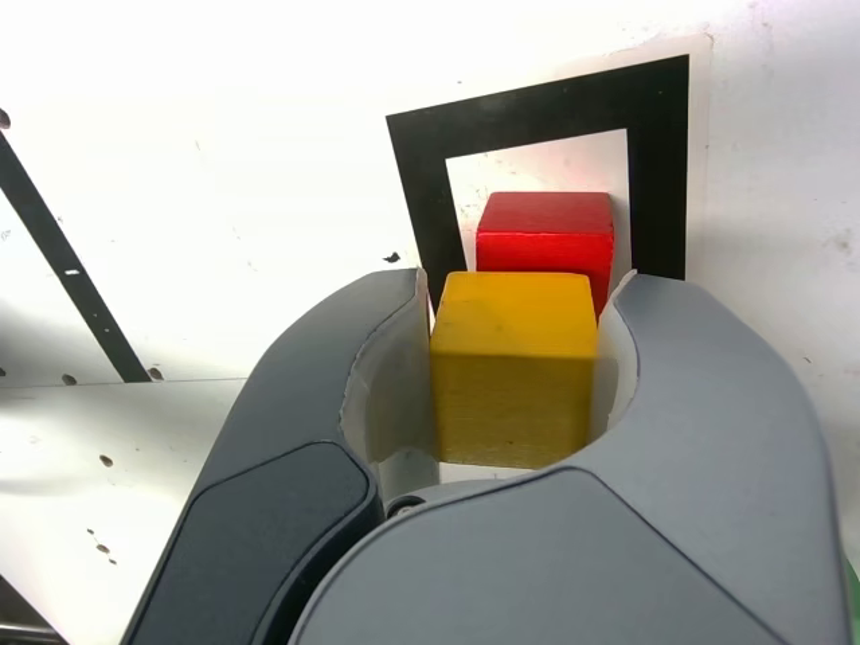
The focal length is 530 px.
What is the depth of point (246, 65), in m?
0.19
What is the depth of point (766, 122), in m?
0.16
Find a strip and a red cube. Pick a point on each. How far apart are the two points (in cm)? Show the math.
Strip: pixel (61, 257), depth ≈ 25.4 cm
Red cube: pixel (547, 233), depth ≈ 14.4 cm
Difference across the image ≈ 21.2 cm
Depth difference = 25.4 - 14.4 = 11.0 cm
Total distance = sqrt(difference across the image^2 + depth difference^2) = sqrt(21.2^2 + 11.0^2) = 23.9 cm
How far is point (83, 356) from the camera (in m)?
0.29
